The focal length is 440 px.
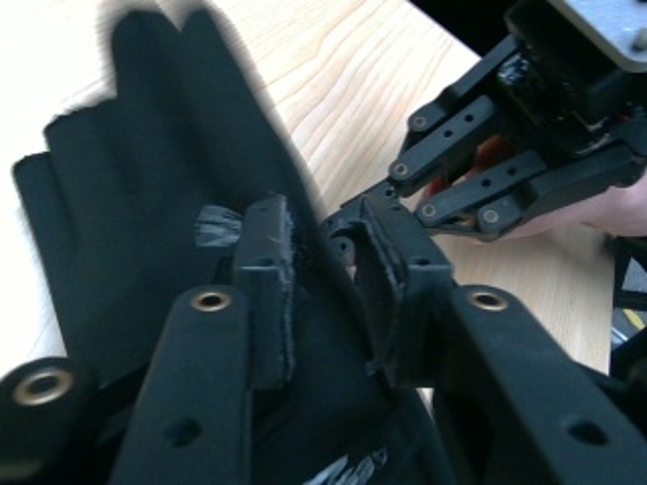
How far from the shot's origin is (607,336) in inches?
10.29

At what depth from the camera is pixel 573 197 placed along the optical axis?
0.165 m

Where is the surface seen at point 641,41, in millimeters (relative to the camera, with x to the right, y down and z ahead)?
(82, -52, 119)

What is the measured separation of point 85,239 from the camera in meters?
0.159

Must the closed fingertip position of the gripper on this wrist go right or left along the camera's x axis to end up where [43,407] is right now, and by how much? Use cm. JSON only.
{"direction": "left", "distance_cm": 3.8}

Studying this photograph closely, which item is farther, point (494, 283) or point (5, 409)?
point (494, 283)

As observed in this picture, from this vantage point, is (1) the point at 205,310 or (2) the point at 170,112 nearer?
(1) the point at 205,310

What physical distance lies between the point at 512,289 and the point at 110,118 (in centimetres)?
22.2

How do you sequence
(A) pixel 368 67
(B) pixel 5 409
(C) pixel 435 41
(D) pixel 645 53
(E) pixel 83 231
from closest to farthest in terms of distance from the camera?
(B) pixel 5 409
(D) pixel 645 53
(E) pixel 83 231
(A) pixel 368 67
(C) pixel 435 41

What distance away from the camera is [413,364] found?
8.6 cm

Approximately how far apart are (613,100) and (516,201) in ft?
0.139

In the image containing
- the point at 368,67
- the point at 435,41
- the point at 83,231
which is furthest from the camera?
the point at 435,41

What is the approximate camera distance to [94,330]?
14.2cm

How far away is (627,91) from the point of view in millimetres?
140

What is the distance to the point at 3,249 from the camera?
14.7 centimetres

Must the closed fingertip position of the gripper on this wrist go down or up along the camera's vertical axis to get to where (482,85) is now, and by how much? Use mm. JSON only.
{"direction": "up", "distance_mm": 66}

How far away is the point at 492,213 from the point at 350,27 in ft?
0.722

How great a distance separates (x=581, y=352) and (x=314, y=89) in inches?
8.34

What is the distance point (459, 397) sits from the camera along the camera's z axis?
7.3 cm

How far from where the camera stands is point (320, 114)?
0.259 m

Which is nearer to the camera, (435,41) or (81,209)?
(81,209)

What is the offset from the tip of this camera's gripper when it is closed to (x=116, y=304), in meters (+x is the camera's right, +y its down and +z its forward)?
(-0.076, 0.020, 0.040)

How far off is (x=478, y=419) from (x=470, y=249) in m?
0.190

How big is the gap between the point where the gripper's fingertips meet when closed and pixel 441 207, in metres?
0.075

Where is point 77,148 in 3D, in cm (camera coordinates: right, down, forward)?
(-10.3, -3.9, 17.6)

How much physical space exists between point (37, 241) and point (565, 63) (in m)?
0.187

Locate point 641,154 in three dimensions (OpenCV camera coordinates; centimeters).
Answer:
(10.7, -3.0, 15.5)
